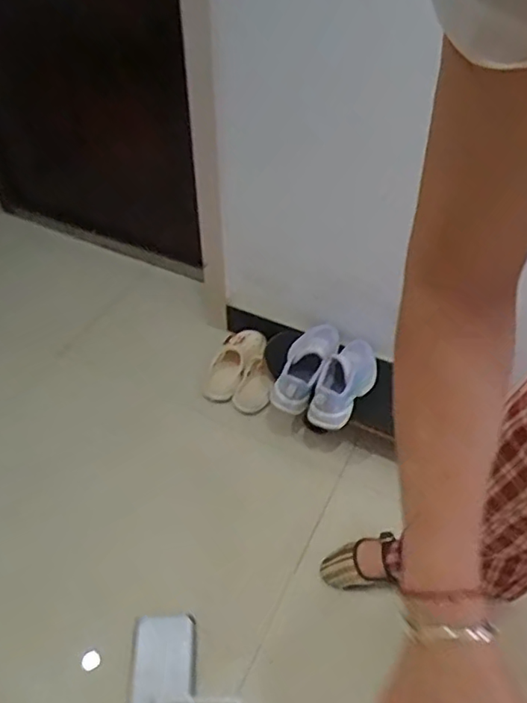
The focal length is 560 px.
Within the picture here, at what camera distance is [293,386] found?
1.147 meters

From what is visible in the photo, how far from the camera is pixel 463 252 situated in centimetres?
31.6

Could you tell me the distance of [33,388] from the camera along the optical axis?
1.695 m

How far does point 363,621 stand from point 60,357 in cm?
110.8

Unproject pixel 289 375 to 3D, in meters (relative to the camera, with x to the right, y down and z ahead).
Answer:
(0.053, 0.050, 1.167)

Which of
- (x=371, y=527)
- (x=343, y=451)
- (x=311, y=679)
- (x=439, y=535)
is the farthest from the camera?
(x=343, y=451)

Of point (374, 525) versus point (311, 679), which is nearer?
point (311, 679)

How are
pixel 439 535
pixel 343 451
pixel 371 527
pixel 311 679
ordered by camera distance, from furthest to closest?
1. pixel 343 451
2. pixel 371 527
3. pixel 311 679
4. pixel 439 535

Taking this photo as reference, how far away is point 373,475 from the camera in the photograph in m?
1.234

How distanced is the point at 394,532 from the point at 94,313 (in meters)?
1.019

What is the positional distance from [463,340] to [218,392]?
1051 mm

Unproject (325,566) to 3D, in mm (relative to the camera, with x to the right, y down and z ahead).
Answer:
(120, 415, 1086)

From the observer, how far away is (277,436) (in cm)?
128.3

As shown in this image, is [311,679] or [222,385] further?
[222,385]

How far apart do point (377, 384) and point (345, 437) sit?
140 mm

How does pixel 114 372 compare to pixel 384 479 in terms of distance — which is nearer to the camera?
pixel 384 479

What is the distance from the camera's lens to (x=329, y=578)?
3.514 ft

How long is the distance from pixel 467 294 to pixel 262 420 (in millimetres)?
988

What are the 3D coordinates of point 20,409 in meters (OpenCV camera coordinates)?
(-0.732, 0.174, 1.699)

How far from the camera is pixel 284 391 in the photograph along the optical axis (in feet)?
3.771

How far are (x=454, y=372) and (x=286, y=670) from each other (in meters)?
0.835

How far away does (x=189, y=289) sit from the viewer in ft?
5.793

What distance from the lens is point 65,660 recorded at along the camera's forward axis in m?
0.973
